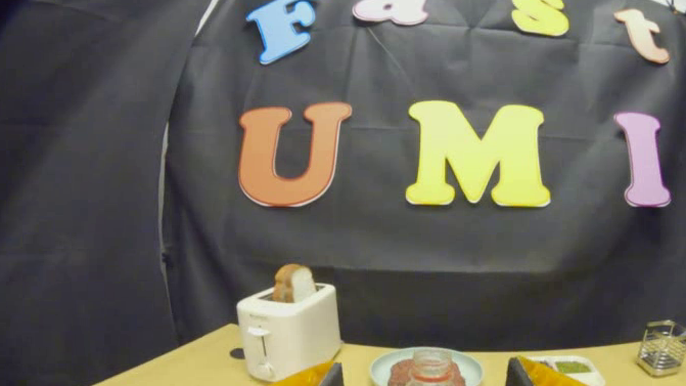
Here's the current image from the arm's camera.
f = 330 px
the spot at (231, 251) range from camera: 0.849 metres
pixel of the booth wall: (456, 265)
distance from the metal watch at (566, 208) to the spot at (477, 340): No metal watch in this image
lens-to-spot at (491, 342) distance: 0.626 metres
